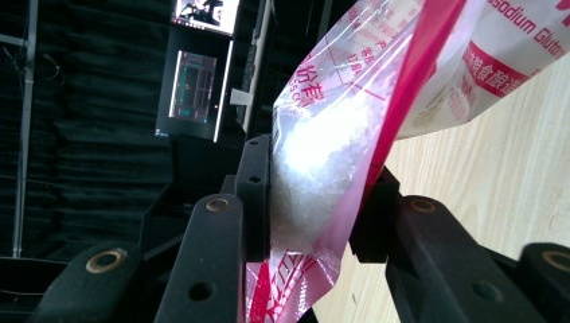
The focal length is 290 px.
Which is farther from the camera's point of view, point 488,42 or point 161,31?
point 161,31

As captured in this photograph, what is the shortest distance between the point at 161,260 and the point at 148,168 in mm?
2033

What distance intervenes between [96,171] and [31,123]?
0.465 meters

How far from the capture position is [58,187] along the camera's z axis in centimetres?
185.2

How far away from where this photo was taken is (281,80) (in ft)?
6.315

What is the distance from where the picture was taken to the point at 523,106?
8.66 inches

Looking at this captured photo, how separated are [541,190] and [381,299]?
8.66 inches

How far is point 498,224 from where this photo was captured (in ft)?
0.738

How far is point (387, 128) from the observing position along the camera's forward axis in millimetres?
71

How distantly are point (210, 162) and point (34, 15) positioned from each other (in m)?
1.338

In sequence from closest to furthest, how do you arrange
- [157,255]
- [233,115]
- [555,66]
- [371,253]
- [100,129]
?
[157,255] → [371,253] → [555,66] → [233,115] → [100,129]

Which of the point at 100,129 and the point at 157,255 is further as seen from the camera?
the point at 100,129

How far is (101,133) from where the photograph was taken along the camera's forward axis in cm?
184.0

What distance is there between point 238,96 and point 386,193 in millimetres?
1324

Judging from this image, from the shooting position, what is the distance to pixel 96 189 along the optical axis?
6.176ft

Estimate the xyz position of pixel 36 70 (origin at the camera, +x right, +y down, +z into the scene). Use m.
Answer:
(-1.487, -0.544, 1.743)

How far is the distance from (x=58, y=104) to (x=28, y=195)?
0.619 metres

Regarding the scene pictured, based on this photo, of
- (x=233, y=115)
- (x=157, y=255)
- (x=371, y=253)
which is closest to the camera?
(x=157, y=255)

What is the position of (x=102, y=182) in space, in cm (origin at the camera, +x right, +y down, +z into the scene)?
(-117.4, 14.0, 188.3)

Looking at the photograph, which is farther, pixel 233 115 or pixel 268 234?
pixel 233 115

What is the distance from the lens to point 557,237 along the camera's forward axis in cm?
18.6

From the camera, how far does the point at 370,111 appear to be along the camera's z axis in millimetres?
74

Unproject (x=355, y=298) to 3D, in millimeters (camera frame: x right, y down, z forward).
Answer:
(102, 193, 408)
